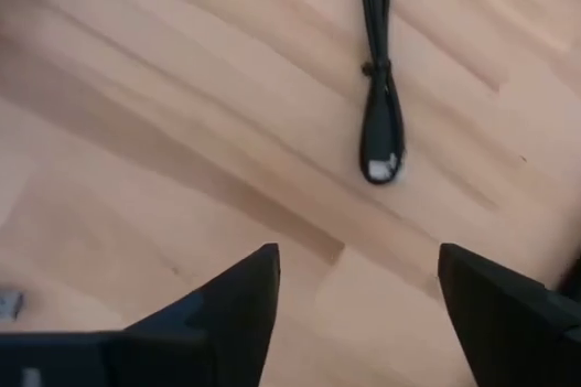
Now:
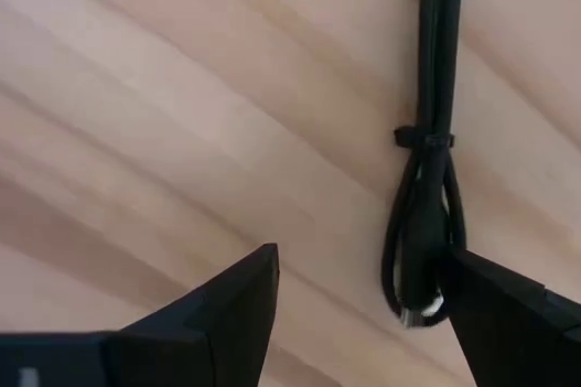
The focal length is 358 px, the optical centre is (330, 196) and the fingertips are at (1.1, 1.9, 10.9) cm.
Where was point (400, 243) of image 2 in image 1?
[367, 132]
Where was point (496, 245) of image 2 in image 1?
[429, 131]
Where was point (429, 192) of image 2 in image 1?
[378, 97]
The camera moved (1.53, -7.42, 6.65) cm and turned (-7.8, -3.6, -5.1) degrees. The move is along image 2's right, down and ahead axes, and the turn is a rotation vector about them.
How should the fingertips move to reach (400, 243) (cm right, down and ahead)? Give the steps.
Same point in image 1: (367, 132)
Lens distortion: small
With the camera's turn undone = (367, 132) rotated by (7.8, 3.6, 5.1) degrees = (400, 84)
Shift in y = 84 - 243 = -159 px
Pixels from centre = 84 - 196 = -112 px
Depth = (focal length × move down - pixels from centre × move ahead) / shift = (358 × (-7.42) - (-112) × 6.65) / (-159) = (-2656.36 - (-744.8)) / (-159) = -1911.56 / (-159) = 12.0 cm
Right of the camera = (x - centre x) × depth / focal length = (400 - 330) × 12.0 / 358 = 2.3 cm
Down from the camera = (y - centre y) × depth / focal length = (243 - 196) × 12.0 / 358 = 1.6 cm
Offset = (right, down, depth) - fingertips = (2.3, 1.6, 12.0) - (1.1, 1.9, 10.9) = (1.2, -0.3, 1.1) cm
Would closing now pinch that exact spot? maybe
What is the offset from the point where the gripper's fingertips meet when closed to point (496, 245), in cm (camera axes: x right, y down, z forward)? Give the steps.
Same point in image 1: (429, 131)
Lens distortion: small
With the camera's turn undone = (429, 131) rotated by (7.8, 3.6, 5.1) degrees = (465, 88)
Shift in y = 88 - 245 = -157 px
Pixels from centre = 88 - 196 = -108 px
Depth = (focal length × move down - pixels from centre × move ahead) / shift = (358 × (-7.42) - (-108) × 6.65) / (-157) = (-2656.36 - (-718.2)) / (-157) = -1938.16 / (-157) = 12.3 cm
Right of the camera = (x - centre x) × depth / focal length = (496 - 330) × 12.3 / 358 = 5.7 cm
Down from the camera = (y - centre y) × depth / focal length = (245 - 196) × 12.3 / 358 = 1.7 cm
Offset = (right, down, depth) - fingertips = (5.7, 1.7, 12.3) - (1.1, 1.9, 10.9) = (4.6, -0.2, 1.4) cm
Would closing now pinch that exact spot? maybe
